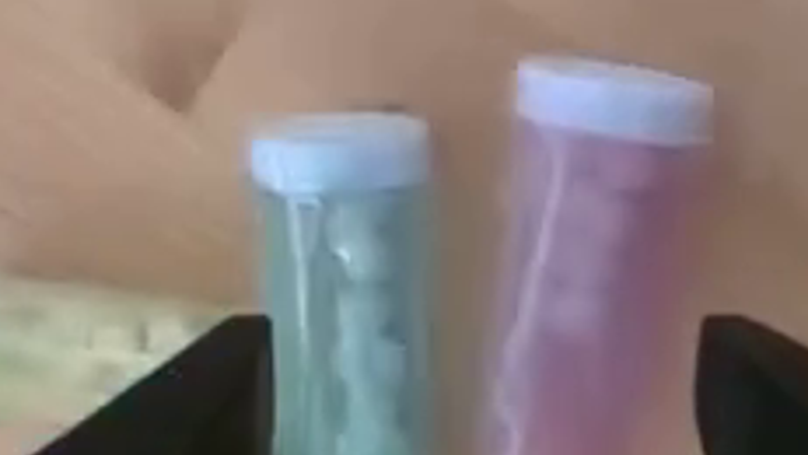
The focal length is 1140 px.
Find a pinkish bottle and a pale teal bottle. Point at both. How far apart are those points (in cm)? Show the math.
Pinkish bottle: pixel (610, 120), depth ≈ 15.3 cm
Pale teal bottle: pixel (341, 166), depth ≈ 16.0 cm
Offset in the image plane ≈ 3.7 cm
Depth offset = 16.0 − 15.3 = 0.7 cm
Distance = √(offset in the image plane² + depth offset²) = √(3.7² + 0.7²) = 3.8 cm
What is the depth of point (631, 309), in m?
0.164
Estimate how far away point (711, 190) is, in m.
0.166
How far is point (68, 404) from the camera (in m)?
0.195
